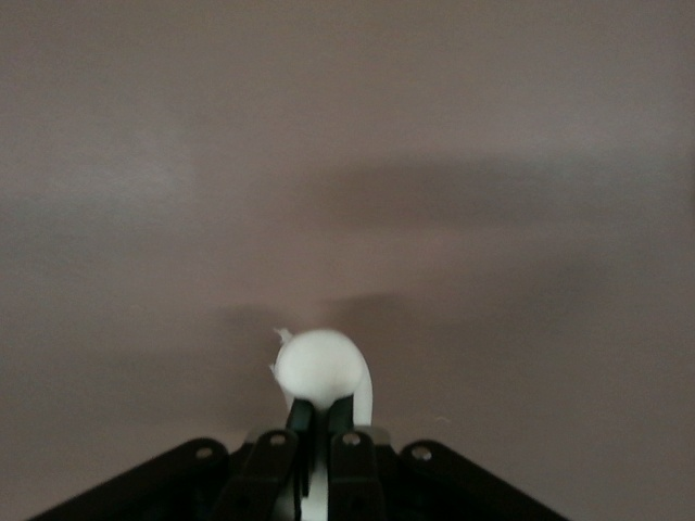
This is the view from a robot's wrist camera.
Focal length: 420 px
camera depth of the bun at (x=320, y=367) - 0.15 m
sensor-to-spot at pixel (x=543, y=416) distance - 0.22 m
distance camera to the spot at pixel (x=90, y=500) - 0.09 m
